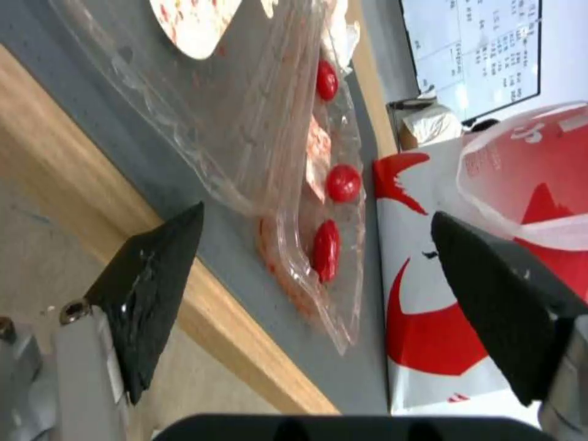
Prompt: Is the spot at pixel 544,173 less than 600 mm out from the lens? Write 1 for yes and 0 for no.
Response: 1

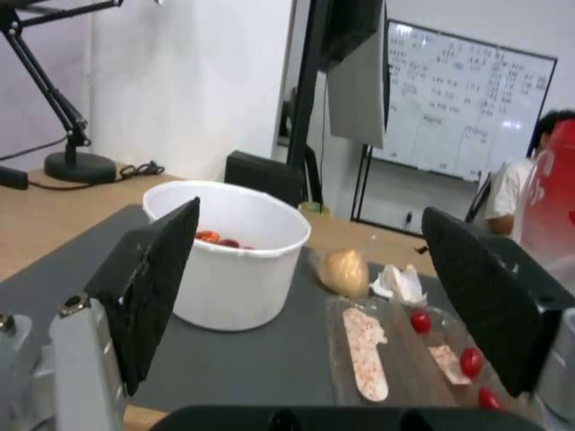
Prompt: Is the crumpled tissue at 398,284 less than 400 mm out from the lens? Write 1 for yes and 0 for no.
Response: 0

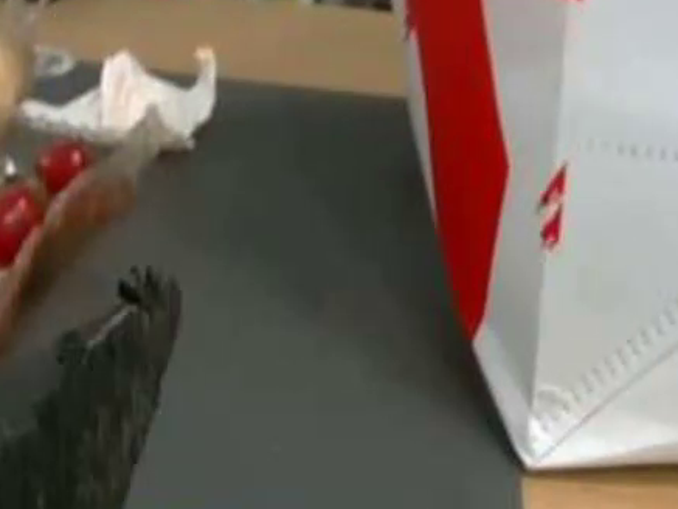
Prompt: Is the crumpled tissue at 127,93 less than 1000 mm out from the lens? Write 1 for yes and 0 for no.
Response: 1

